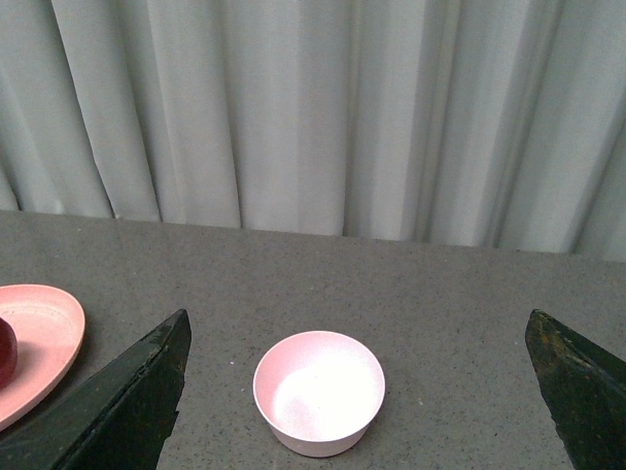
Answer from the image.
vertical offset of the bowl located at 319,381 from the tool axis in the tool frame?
11.2 in down
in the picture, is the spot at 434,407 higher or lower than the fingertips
lower
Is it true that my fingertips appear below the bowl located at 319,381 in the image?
no
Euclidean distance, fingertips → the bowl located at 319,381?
14.0 in
